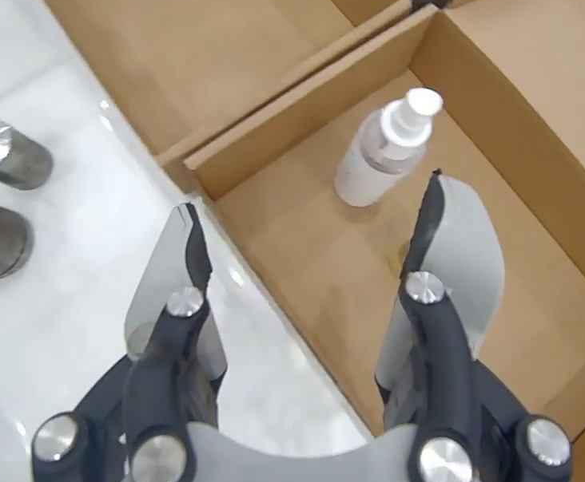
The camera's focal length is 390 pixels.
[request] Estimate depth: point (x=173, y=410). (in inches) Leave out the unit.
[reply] 2.8
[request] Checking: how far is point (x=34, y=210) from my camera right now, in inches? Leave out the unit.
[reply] 11.5
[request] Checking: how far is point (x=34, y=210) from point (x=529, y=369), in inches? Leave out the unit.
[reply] 15.4
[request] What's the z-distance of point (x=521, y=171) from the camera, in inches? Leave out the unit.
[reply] 11.1
